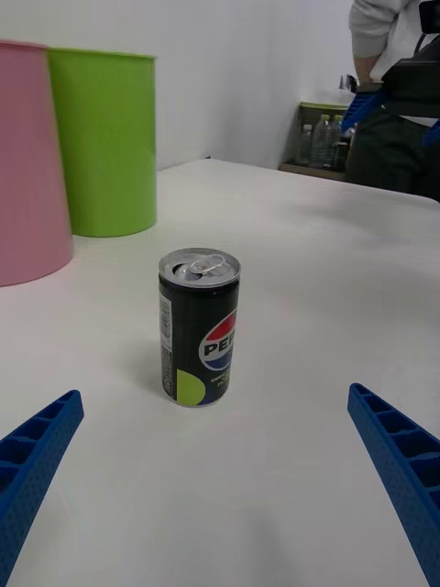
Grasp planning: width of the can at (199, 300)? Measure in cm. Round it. 5 cm.
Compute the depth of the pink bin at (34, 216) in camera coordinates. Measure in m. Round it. 0.37 m.
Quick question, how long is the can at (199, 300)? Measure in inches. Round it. 4 in.
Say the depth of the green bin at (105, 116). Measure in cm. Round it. 43 cm.
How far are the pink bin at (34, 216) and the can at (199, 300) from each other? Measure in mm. 253 mm.
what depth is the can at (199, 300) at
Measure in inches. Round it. 8 in.
